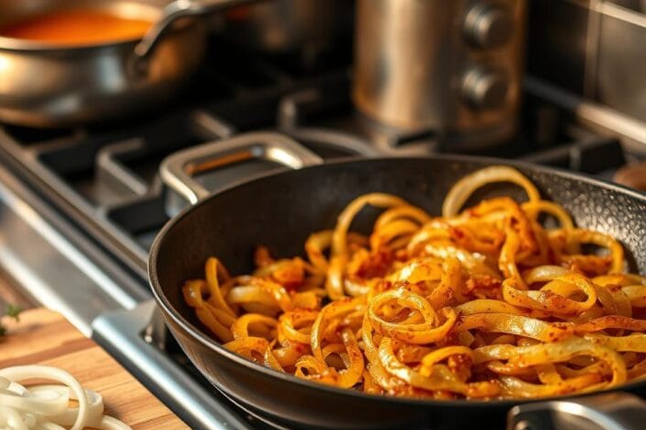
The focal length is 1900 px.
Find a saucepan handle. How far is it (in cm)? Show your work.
Location: (231, 155)
Edge pixels: (160, 175), (322, 157)
Size in pixels = √((322 − 160)² + (175 − 157)²) = 163 px
Real size ≈ 9.6 cm
Depth = focal length × real size / size in pixels = 1900 × 9.6 / 163 = 111.9 cm
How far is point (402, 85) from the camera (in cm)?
128.5
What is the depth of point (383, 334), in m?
0.947
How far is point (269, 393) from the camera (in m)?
0.895
